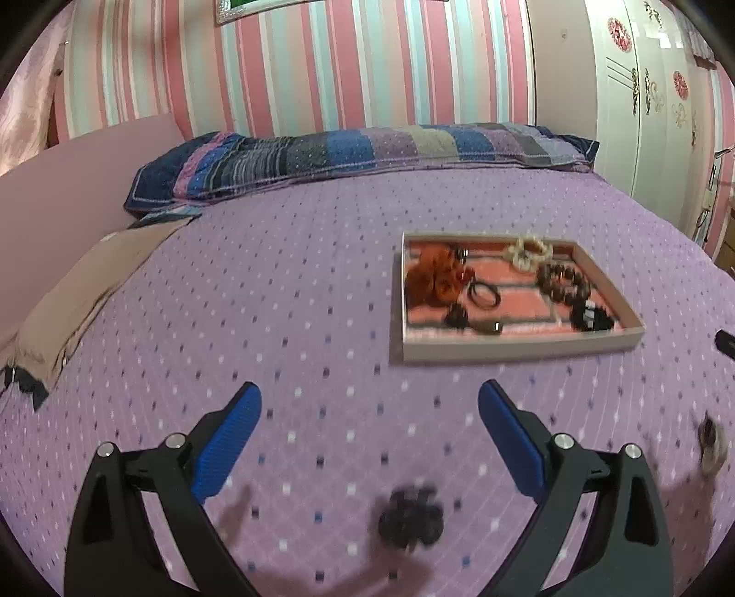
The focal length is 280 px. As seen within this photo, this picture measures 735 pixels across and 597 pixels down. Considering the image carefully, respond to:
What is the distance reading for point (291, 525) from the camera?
16.2 centimetres

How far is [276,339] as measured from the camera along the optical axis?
0.336m

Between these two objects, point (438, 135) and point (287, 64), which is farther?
point (287, 64)

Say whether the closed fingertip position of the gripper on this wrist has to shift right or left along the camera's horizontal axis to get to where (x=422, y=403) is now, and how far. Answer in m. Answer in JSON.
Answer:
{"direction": "right", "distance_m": 0.052}

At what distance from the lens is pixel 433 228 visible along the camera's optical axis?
538 millimetres

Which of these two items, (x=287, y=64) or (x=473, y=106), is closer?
(x=287, y=64)

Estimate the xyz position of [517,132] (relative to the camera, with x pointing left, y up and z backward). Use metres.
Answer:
(-0.733, 0.828, -1.064)

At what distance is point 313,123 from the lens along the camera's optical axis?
137.6cm

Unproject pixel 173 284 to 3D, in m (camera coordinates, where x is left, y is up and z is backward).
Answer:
(0.395, 0.033, -0.478)

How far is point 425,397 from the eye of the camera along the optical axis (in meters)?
0.256

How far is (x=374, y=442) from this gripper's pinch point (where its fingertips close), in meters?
0.127

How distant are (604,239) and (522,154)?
70.2cm

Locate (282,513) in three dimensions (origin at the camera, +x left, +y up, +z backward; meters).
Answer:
(0.067, -0.167, -0.170)

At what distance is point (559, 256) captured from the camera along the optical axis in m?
0.429

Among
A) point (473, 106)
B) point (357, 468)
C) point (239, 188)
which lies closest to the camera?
point (357, 468)

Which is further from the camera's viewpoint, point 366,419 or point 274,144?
point 274,144

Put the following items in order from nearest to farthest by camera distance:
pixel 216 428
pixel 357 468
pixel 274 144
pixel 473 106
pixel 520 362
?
pixel 216 428
pixel 357 468
pixel 520 362
pixel 274 144
pixel 473 106

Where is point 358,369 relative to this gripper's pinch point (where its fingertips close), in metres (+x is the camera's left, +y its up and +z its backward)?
(0.010, -0.037, -0.161)

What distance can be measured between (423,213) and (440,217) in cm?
4.4

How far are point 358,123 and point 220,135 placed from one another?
2.600ft

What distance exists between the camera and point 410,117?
1383 mm

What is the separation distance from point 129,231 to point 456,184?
112.6 centimetres

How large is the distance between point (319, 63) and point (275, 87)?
0.284 meters

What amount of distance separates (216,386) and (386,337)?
207 millimetres

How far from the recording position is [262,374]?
292mm

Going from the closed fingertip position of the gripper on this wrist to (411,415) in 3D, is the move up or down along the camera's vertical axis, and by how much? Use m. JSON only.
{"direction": "down", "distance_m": 0.069}

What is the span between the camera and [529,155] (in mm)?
966
